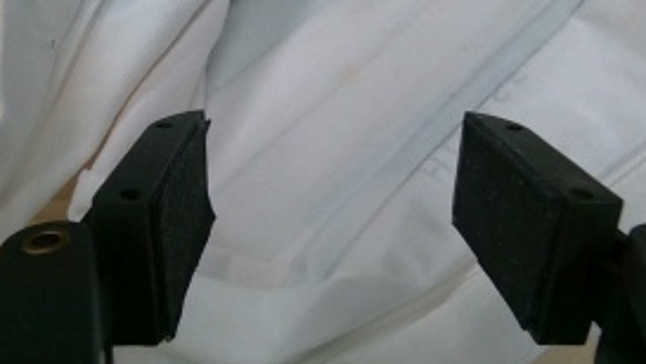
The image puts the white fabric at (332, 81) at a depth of 20.8 centimetres.
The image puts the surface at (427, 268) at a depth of 14.9 centimetres.
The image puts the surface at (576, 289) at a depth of 8.1 centimetres.
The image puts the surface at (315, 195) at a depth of 19.3 centimetres.
